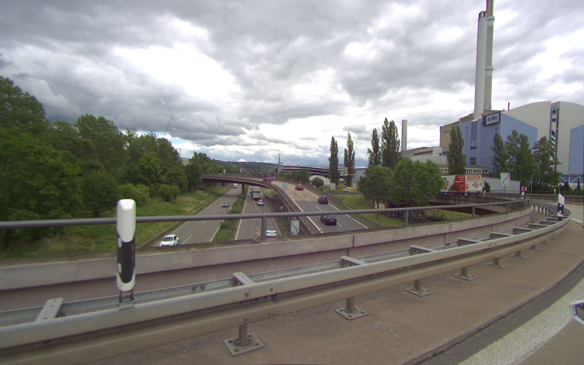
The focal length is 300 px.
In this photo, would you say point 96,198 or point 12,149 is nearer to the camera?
point 12,149

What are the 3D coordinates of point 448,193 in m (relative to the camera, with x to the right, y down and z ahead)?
(21.19, 1.14, 41.05)

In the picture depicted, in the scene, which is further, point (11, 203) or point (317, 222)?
point (317, 222)

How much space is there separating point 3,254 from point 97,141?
2026 inches

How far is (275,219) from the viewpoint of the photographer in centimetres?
6377

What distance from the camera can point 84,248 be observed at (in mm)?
35243

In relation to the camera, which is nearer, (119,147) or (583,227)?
(583,227)

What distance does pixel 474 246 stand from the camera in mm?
4458

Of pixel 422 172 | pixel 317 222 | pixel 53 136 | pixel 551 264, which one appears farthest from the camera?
pixel 53 136

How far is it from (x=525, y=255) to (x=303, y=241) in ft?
110

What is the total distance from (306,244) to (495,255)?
31843 millimetres

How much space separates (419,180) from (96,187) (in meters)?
49.4

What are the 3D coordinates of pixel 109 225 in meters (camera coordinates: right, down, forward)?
(-27.47, 5.88, 44.65)

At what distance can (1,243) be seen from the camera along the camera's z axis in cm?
3158

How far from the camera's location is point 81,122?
72160mm

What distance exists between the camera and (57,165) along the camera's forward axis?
94.8ft

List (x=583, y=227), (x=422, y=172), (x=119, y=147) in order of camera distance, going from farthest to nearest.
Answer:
(x=119, y=147), (x=422, y=172), (x=583, y=227)

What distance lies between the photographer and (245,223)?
188ft

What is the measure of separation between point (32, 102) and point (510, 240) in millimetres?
65187

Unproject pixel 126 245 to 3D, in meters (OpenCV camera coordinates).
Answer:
(-22.18, 7.73, 39.52)

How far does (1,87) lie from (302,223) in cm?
4929

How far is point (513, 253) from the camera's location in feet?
21.1

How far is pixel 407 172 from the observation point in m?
40.9
